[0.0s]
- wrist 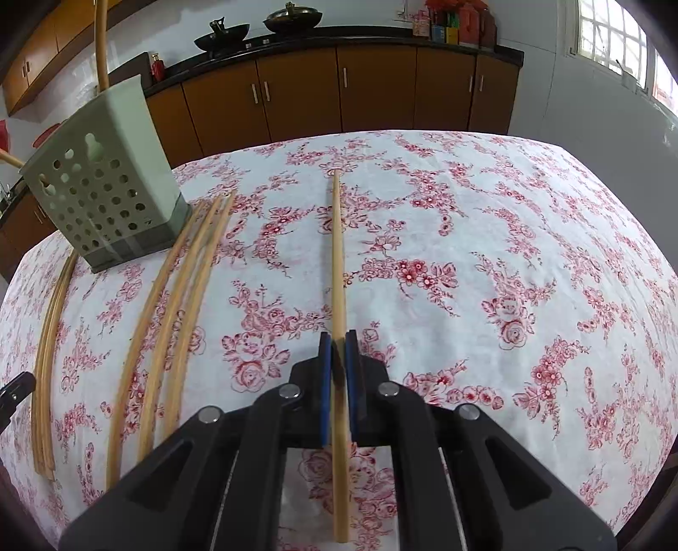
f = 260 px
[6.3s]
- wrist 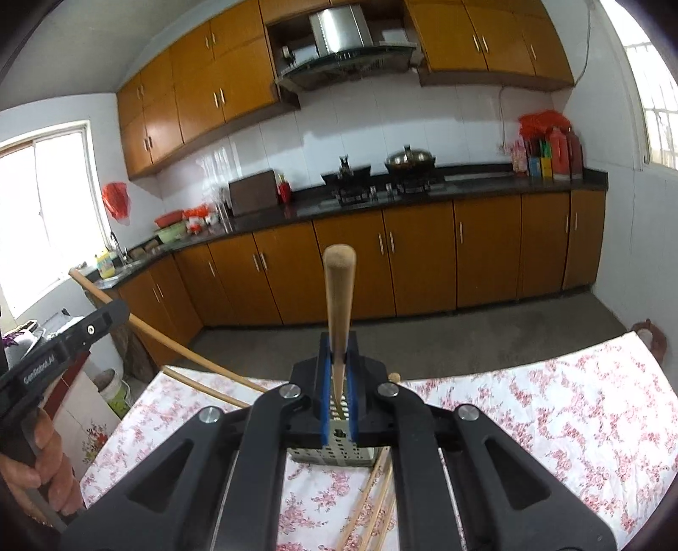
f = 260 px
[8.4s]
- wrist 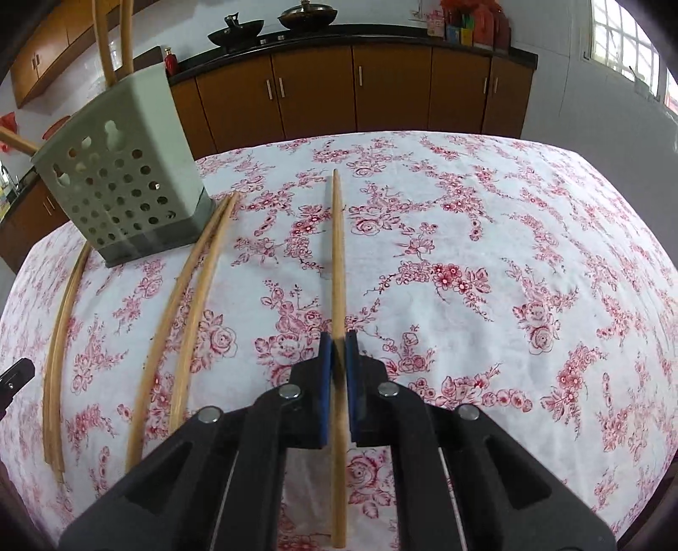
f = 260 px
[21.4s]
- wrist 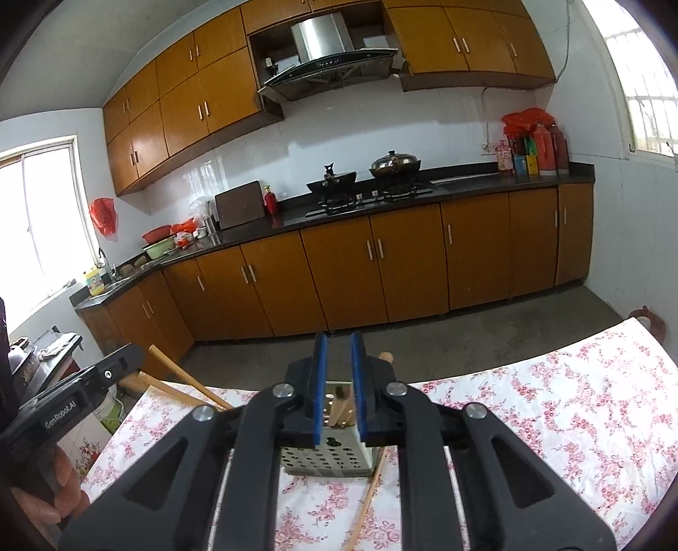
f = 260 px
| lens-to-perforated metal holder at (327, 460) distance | 0.246 m |
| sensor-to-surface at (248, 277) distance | 1.471 m |
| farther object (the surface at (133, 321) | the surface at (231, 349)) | the surface at (231, 349) |
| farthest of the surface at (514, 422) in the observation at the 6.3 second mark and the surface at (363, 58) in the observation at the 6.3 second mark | the surface at (363, 58) in the observation at the 6.3 second mark |
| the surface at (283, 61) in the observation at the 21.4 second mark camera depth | 1.363 m |
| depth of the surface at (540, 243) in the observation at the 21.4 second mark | 1.155 m |
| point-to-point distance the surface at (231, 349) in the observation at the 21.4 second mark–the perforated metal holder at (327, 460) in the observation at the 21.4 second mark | 1.664 m |
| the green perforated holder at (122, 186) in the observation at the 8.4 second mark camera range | 0.127 m |
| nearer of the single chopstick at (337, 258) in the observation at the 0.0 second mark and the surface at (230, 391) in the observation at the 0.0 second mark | the surface at (230, 391) in the observation at the 0.0 second mark |
